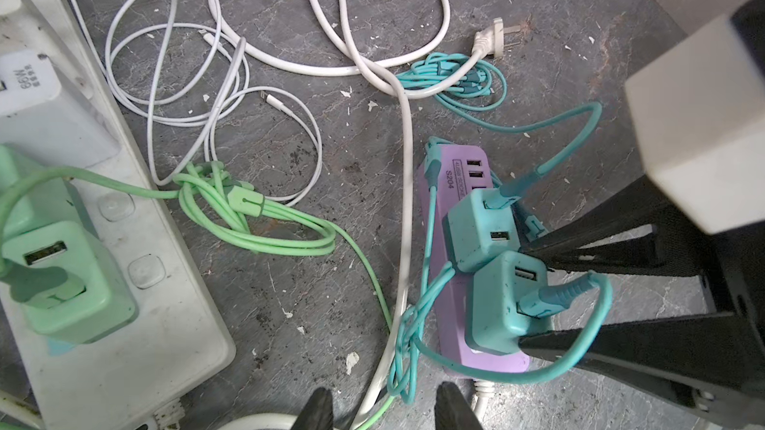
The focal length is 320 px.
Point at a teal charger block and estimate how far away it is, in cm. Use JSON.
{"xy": [513, 275], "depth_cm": 16.1}
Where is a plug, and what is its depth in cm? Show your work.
Pixel: (484, 232)
Edge pixels: (450, 242), (511, 211)
Size in pixels = sqrt((511 - 450)^2 + (242 - 211)^2) = 68 px
Actual size ≈ 4.0 cm
Depth = focal length * actual size / size in pixels = 320 * 4.0 / 68 = 18.8 cm
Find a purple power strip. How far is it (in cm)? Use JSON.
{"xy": [461, 158], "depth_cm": 24.0}
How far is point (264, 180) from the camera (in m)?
0.242
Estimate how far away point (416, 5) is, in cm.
34.9
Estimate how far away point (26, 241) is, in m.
0.128
